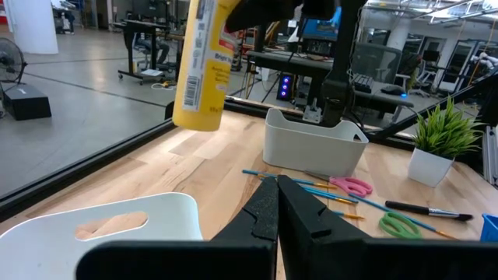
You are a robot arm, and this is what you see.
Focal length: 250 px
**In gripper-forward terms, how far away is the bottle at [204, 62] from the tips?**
5.7 in along the approach axis.

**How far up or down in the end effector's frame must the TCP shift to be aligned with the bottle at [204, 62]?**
Move 1.8 in up.

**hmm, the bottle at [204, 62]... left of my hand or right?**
Left, no doubt.

